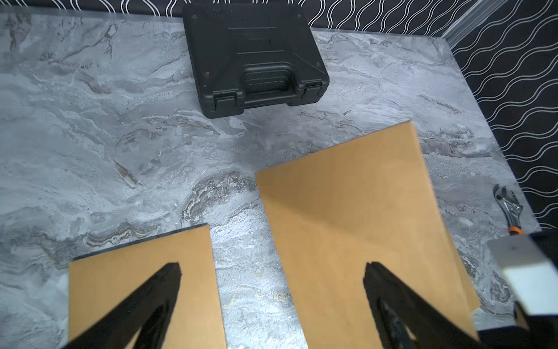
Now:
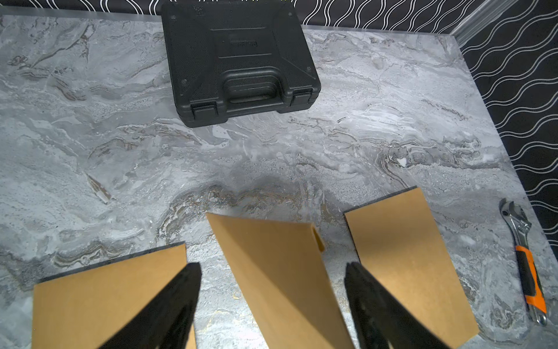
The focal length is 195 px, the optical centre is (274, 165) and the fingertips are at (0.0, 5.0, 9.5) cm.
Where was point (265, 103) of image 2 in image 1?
[279, 96]
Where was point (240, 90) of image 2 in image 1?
[255, 84]
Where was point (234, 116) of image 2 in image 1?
[249, 108]
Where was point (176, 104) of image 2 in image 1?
[200, 94]
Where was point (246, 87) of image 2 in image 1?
[261, 80]
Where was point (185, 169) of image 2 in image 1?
[205, 157]
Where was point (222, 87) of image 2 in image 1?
[240, 80]
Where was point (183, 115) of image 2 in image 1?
[205, 105]
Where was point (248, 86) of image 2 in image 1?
[263, 80]
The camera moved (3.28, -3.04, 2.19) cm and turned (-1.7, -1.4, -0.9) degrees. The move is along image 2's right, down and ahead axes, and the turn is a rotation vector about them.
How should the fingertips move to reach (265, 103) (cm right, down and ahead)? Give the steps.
In image 1: (279, 96)
Lens distortion: small
Corrected for the turn = (279, 96) rotated by (1.7, 1.4, 0.9) degrees = (285, 89)
Disparity in x = 285 - 265 = 20 px
Pixels from centre = 285 - 274 = 11 px
Depth = (focal length × move right - pixels from centre × move ahead) / disparity = (195 × 3.28 - 11 × 2.19) / 20 = (639.6 - 24.09) / 20 = 615.51 / 20 = 30.8 cm
Right of the camera ≈ -1.4 cm
Down from the camera ≈ -9.1 cm
From the fingertips = (right, down, depth) - fingertips = (-1.4, -9.1, 30.8) - (0.0, 5.0, 9.5) = (-1.4, -14.1, 21.3) cm
Between the fingers? no
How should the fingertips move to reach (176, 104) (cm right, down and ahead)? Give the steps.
In image 1: (200, 94)
Lens distortion: small
Corrected for the turn = (200, 94) rotated by (1.7, 1.4, 0.9) degrees = (206, 87)
Disparity in x = 206 - 176 = 30 px
Pixels from centre = 206 - 274 = -68 px
Depth = (focal length × move right - pixels from centre × move ahead) / disparity = (195 × 3.28 - (-68) × 2.19) / 30 = (639.6 - (-148.92)) / 30 = 788.52 / 30 = 26.3 cm
Right of the camera ≈ -13.2 cm
Down from the camera ≈ -7.7 cm
From the fingertips = (right, down, depth) - fingertips = (-13.2, -7.7, 26.3) - (0.0, 5.0, 9.5) = (-13.2, -12.7, 16.8) cm
Between the fingers? no
